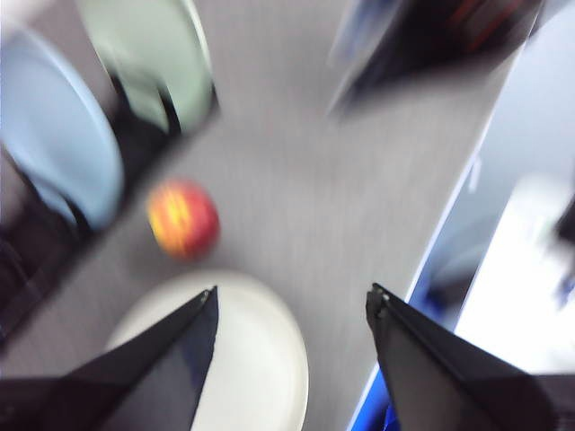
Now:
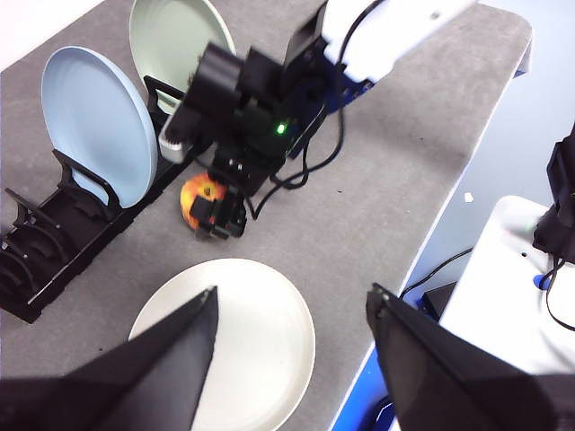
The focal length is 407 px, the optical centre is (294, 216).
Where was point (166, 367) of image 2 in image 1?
on the gripper
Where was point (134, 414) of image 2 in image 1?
on the gripper
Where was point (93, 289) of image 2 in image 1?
[63, 317]
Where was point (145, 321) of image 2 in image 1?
hidden
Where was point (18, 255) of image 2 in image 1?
out of view
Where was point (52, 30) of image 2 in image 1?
[16, 26]
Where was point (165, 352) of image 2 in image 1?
on the gripper
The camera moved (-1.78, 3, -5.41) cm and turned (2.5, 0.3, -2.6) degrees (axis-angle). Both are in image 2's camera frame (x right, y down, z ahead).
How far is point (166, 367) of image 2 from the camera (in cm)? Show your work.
Same point in image 1: it moves with the camera, so can't triangulate
Depth by eye ≈ 9.0 cm
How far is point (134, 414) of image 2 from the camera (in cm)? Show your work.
Same point in image 1: it moves with the camera, so can't triangulate
Depth by eye ≈ 7.7 cm
